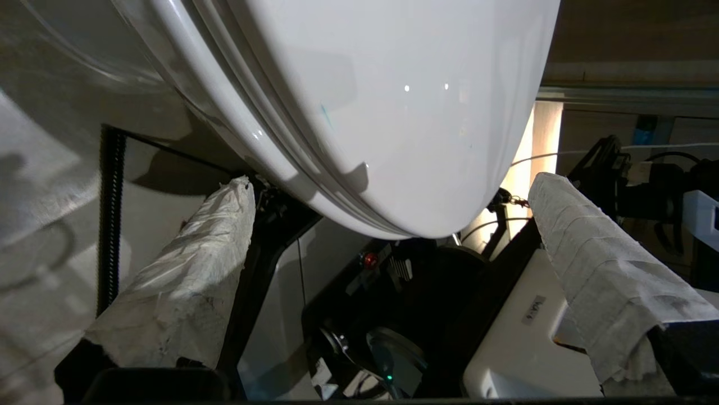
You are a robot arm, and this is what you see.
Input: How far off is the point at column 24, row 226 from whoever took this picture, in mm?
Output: 444 millimeters
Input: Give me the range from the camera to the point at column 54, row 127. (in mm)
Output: 438 millimeters
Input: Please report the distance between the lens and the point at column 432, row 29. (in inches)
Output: 7.7 inches
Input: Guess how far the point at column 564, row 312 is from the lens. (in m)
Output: 0.361 meters
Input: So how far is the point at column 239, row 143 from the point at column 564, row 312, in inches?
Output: 13.7 inches
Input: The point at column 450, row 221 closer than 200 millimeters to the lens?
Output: no
